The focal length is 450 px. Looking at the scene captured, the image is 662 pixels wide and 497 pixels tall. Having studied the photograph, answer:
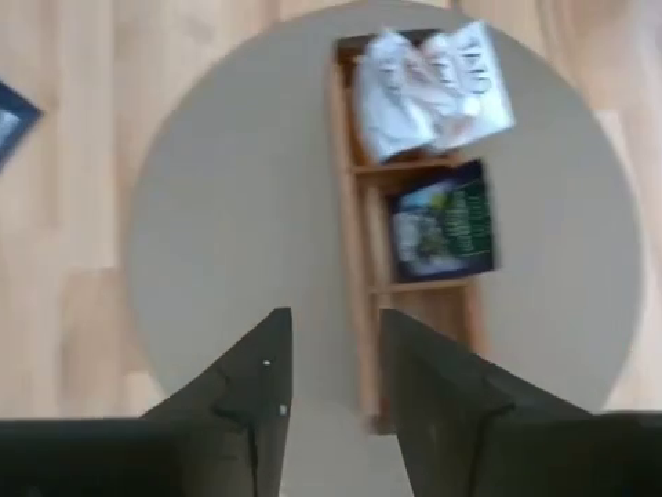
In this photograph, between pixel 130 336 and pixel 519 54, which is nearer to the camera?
pixel 130 336

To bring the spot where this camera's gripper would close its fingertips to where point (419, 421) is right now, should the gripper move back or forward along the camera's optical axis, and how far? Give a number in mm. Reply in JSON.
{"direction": "back", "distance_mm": 26}

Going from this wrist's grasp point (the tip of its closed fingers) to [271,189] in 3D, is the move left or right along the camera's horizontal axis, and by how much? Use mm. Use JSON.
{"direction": "left", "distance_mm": 49}

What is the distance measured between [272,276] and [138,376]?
0.121 m

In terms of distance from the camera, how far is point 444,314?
0.319m

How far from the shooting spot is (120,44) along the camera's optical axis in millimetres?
354

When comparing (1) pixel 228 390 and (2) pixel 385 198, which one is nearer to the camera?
(1) pixel 228 390

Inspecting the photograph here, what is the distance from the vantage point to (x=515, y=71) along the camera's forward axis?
1.173 feet

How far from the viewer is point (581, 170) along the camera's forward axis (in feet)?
1.140

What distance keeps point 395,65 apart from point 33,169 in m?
0.285

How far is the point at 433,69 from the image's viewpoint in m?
0.273

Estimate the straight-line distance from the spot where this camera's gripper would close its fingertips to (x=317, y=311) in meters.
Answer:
0.218

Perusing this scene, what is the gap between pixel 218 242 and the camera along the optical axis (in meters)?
0.331

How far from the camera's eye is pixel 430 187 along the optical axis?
29.4 cm

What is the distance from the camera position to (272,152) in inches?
13.49

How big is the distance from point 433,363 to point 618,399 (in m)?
0.319

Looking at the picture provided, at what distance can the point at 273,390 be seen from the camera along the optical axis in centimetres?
6.9

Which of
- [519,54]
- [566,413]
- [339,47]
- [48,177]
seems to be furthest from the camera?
[519,54]

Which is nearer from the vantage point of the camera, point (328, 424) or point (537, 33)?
point (328, 424)

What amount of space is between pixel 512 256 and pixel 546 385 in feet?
0.307

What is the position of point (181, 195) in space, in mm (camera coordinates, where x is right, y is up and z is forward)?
(-115, 41, 335)

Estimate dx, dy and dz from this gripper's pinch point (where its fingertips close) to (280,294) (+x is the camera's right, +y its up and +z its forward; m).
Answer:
(-0.040, -0.015, 0.217)

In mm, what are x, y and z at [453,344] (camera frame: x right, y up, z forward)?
(23, -18, 86)

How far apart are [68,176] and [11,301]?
105 millimetres

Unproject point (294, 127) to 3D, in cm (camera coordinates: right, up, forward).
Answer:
(-2.9, 9.3, 34.6)

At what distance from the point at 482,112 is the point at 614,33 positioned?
184 mm

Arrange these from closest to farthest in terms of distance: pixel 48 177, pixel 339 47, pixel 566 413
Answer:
1. pixel 566 413
2. pixel 339 47
3. pixel 48 177
